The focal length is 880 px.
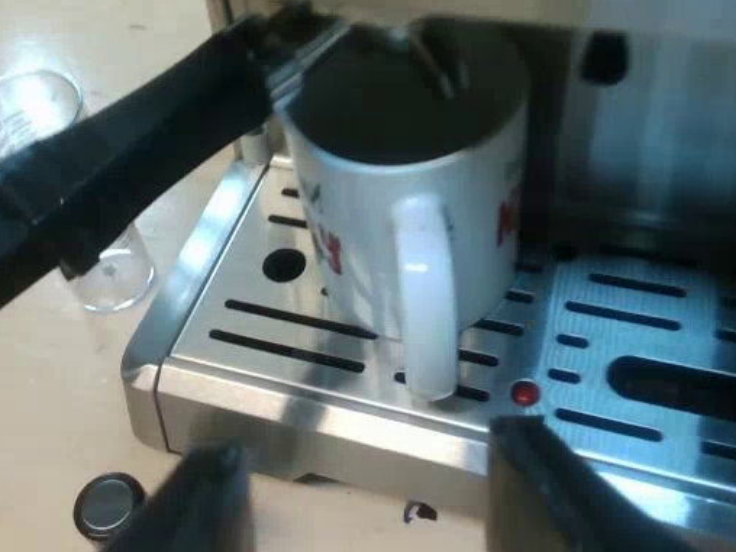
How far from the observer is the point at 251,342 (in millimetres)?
353

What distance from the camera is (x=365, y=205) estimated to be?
28.1 cm

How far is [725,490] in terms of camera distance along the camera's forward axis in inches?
11.59

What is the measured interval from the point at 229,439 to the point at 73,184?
167 millimetres

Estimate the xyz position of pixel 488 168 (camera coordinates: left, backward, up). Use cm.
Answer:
(-3.8, -28.1, 3.4)

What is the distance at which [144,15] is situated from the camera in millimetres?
589

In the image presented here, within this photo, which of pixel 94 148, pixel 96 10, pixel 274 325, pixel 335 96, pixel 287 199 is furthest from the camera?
pixel 96 10

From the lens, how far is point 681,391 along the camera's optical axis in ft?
1.064

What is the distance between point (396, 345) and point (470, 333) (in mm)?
29

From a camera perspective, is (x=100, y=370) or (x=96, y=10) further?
(x=96, y=10)

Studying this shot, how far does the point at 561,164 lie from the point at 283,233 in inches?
4.74

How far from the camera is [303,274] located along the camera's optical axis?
14.54 inches

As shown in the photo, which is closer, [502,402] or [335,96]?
[335,96]

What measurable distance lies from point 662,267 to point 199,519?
291mm

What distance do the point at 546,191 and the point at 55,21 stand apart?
0.386 metres

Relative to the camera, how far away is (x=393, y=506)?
14.30 inches

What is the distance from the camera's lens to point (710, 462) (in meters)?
0.300

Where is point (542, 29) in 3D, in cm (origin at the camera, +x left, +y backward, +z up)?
(-6.0, -30.7, 8.4)

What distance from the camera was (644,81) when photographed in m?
0.311

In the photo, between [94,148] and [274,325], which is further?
[274,325]

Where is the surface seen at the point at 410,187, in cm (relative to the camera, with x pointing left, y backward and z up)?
(-1.3, -27.2, 2.7)

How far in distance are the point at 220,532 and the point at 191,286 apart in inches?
11.09

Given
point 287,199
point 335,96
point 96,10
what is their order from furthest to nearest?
point 96,10
point 287,199
point 335,96
